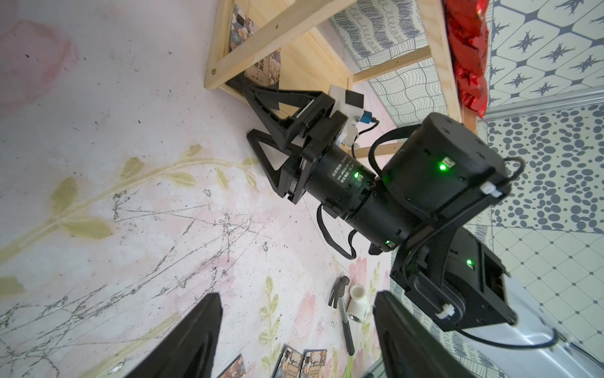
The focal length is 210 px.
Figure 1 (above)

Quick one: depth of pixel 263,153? approx. 268 millimetres
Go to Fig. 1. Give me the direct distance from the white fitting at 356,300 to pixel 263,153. approx. 369 millimetres
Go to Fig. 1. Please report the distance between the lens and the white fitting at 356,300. approx. 454 millimetres
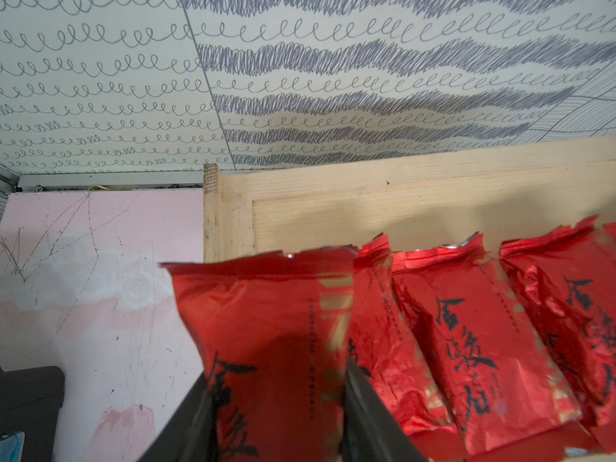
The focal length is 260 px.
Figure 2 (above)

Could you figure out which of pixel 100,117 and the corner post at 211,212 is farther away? pixel 100,117
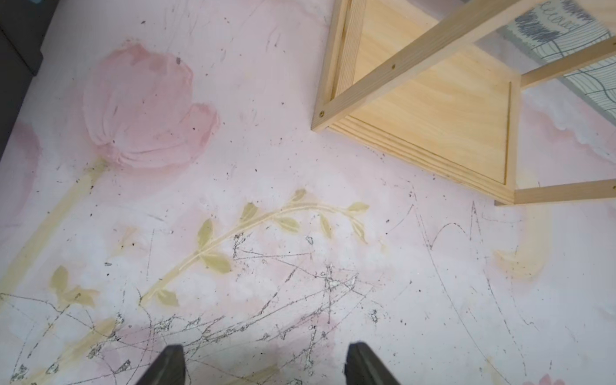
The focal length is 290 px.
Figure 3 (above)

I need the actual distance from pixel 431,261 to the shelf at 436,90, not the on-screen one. approx. 195 millimetres
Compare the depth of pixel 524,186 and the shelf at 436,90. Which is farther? pixel 524,186
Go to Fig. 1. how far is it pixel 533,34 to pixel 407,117 approx. 359 millimetres
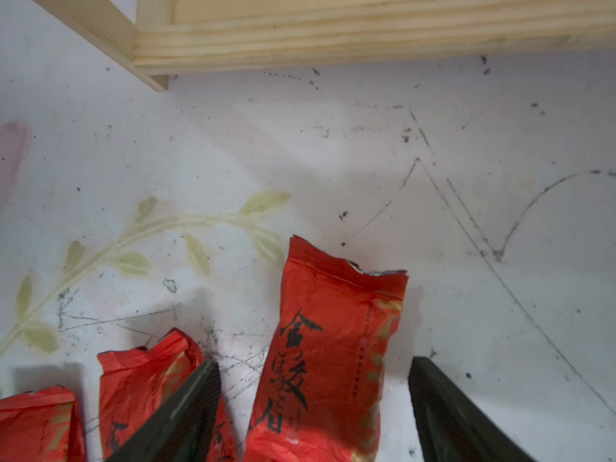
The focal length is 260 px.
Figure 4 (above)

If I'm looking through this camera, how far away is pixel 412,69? approx. 127 millimetres
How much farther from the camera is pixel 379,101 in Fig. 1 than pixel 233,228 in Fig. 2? 525 millimetres
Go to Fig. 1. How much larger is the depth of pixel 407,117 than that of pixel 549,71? approx. 265 millimetres
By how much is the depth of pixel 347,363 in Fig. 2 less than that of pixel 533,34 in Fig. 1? 358 millimetres
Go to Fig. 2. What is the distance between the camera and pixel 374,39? approx. 240 millimetres
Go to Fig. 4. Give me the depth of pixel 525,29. approx. 97 millimetres
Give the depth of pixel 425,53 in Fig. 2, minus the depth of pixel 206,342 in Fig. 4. 116 millimetres
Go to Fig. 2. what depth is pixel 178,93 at approx. 272 millimetres
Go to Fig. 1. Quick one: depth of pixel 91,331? approx. 163 millimetres
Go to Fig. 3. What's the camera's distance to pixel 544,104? approx. 542 millimetres
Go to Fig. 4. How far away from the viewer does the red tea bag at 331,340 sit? approx. 104 millimetres
